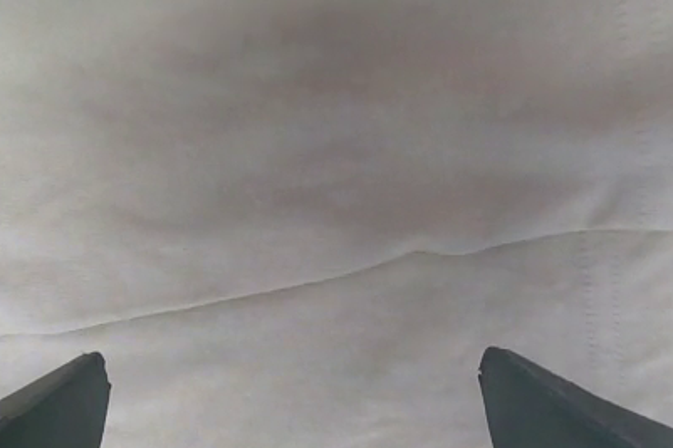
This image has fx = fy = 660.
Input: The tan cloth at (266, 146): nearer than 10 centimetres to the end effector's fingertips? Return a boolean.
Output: true
